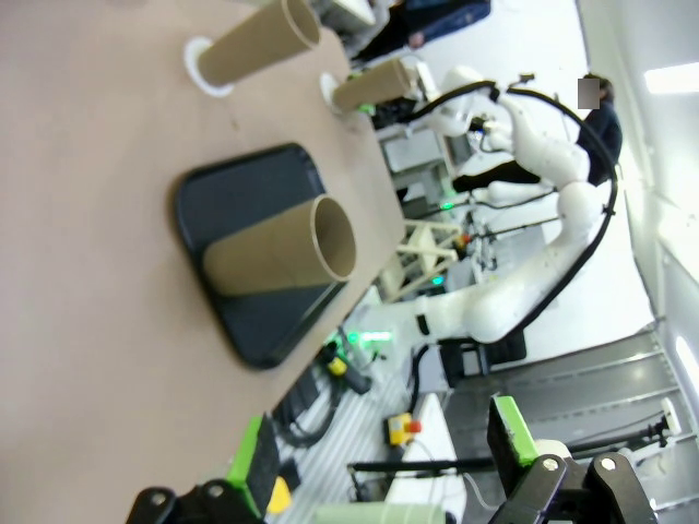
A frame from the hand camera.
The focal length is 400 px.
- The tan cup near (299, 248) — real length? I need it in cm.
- 16.9 centimetres end to end.
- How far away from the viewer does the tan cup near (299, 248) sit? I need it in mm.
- Around 355 millimetres.
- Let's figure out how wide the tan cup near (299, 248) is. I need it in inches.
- About 2.9 inches, judging by the image.
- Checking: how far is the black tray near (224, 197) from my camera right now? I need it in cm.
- About 47.8 centimetres from the camera.
